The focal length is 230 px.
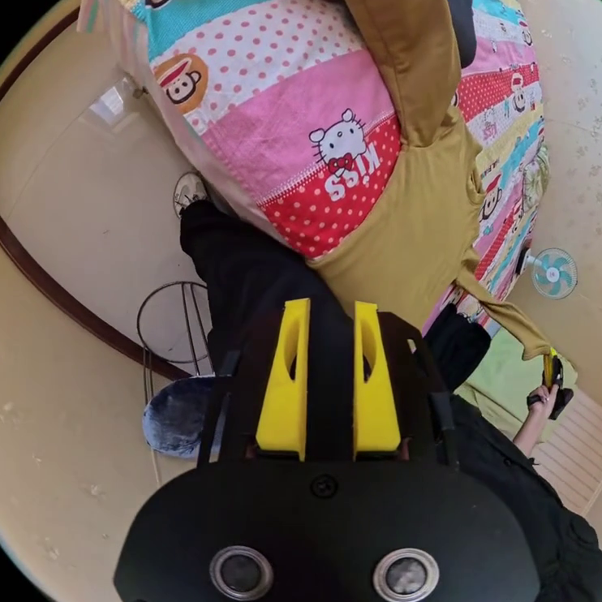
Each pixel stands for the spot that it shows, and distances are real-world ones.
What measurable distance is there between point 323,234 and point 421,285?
1.006 ft

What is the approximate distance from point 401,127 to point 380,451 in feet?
1.438

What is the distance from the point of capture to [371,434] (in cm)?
6.1

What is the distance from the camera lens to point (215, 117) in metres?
0.204

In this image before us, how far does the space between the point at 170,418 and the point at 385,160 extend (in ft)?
2.343

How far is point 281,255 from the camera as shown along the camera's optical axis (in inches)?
14.18

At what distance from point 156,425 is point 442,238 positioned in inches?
33.14

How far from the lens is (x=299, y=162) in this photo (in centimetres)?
25.8

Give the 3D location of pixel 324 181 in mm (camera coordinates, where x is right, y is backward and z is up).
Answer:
(28, -280, 159)

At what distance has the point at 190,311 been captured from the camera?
3.049 ft

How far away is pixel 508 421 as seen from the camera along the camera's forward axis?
1.498 m

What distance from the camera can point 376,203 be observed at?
0.334 meters

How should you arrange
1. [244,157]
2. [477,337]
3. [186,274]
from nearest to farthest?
[244,157]
[477,337]
[186,274]

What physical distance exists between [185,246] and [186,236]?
0.034 m

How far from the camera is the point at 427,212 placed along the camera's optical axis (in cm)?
38.6

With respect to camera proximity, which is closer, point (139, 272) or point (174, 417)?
point (174, 417)

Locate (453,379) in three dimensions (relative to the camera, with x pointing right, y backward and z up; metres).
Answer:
(0.499, -0.617, -0.261)

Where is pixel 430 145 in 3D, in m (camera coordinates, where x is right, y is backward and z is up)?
(0.224, -0.317, 0.289)

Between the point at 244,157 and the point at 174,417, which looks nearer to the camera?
the point at 244,157

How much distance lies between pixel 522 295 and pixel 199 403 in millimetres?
2751

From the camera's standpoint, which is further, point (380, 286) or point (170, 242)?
point (170, 242)

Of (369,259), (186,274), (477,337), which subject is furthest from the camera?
(186,274)

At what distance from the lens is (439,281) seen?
1.757 feet
